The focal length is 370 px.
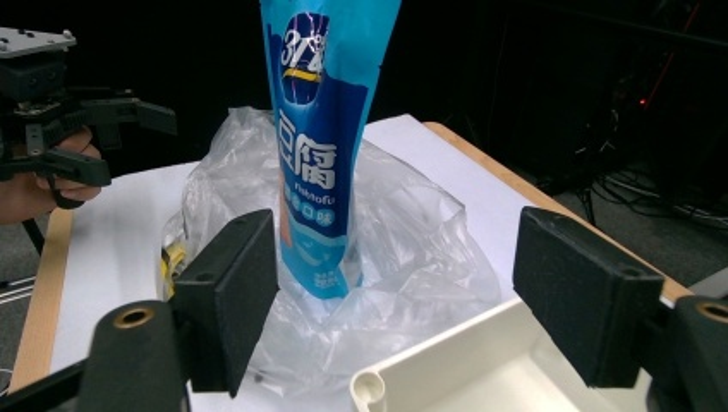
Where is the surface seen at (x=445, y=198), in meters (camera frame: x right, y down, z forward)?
(0.073, -0.007, 0.334)

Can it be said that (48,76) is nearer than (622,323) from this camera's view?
No

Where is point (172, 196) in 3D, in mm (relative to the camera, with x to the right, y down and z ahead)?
(-234, -11, 456)

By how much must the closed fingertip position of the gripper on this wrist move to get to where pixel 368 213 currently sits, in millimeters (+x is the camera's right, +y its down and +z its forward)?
(-3, 2, 296)

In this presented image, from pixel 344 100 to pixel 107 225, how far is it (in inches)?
13.51

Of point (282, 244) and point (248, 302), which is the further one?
point (282, 244)

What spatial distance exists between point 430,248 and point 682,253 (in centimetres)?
168.1

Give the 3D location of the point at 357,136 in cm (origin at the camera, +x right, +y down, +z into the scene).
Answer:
(-0.3, -4.2, 22.8)

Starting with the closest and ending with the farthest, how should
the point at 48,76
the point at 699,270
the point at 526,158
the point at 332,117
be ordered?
the point at 332,117 < the point at 48,76 < the point at 699,270 < the point at 526,158

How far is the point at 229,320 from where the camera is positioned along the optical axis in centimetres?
6.8

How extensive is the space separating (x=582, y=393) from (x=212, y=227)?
0.31 m

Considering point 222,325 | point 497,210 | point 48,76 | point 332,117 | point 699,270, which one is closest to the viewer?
point 222,325

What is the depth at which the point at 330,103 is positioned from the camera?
228 millimetres

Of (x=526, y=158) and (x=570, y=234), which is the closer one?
(x=570, y=234)

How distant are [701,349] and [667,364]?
0.01 meters

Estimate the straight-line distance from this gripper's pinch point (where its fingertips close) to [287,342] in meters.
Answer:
0.17

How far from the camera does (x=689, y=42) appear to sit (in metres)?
0.87

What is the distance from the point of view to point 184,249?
1.109 feet

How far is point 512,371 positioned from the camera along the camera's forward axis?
287mm

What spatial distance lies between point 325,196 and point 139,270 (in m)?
0.23

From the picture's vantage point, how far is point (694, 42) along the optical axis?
0.86m

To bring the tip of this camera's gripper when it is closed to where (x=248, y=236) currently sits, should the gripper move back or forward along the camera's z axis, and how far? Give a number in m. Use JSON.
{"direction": "back", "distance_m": 0.030}

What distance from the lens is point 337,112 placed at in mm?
230

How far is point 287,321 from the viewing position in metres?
0.25

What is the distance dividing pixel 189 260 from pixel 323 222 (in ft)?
0.42

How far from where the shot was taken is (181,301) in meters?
0.06

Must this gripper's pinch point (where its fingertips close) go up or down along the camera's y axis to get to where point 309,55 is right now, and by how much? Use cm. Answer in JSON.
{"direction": "up", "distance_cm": 10.8}
